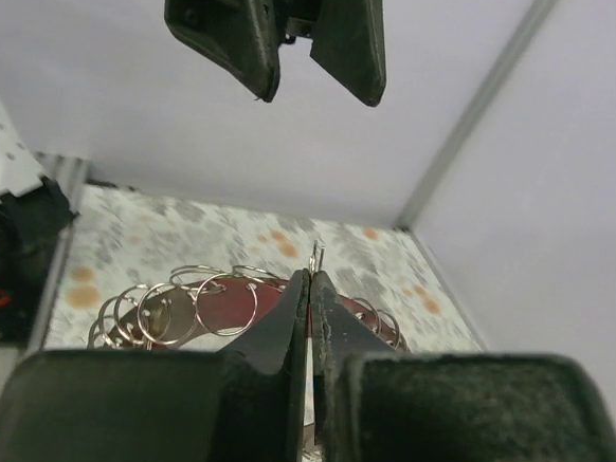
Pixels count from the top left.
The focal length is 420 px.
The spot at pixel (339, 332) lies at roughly 90 millimeters from the camera.
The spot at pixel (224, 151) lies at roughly 824 millimeters from the camera.
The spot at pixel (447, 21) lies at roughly 752 millimeters from the camera.
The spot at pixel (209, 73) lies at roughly 717 millimeters from the camera.
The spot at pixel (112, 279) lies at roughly 584 millimeters from the camera.
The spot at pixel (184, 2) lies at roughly 189 millimeters from the camera.
